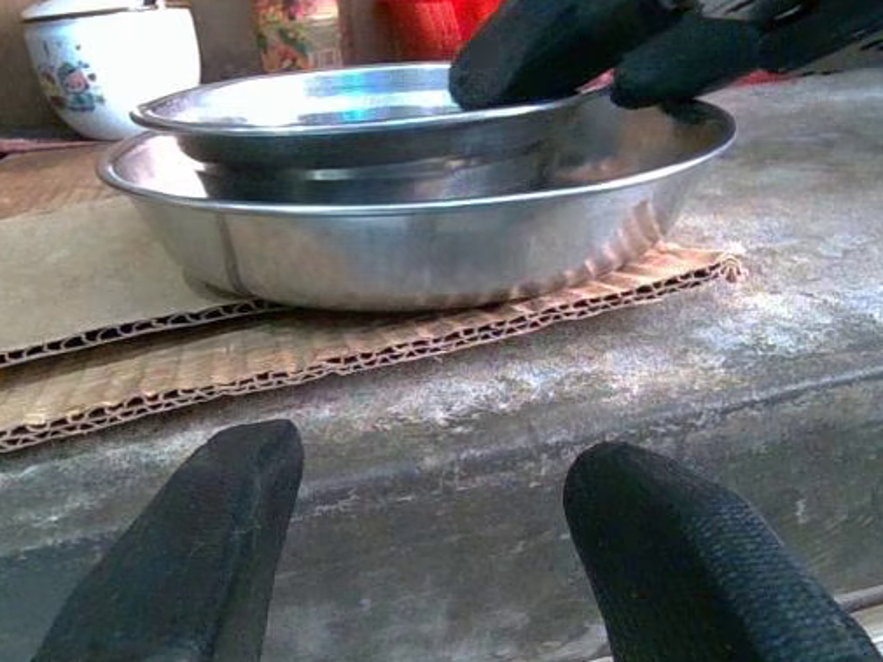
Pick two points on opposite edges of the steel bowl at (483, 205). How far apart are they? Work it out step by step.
Real size ≈ 12.9 cm
Endpoints: (156, 233), (689, 188)
Apparent size = √((689 - 156)² + (233 - 188)²) = 535 px
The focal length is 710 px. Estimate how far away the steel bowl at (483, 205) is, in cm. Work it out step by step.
Distance = focal length · real size / apparent size = 710 · 12.9 / 535 = 17.1 cm
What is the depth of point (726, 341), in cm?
17.2
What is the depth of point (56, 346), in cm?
17.7
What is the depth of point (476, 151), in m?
0.172
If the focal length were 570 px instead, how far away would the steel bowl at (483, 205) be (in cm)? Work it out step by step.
Distance = focal length · real size / apparent size = 570 · 12.9 / 535 = 13.7 cm
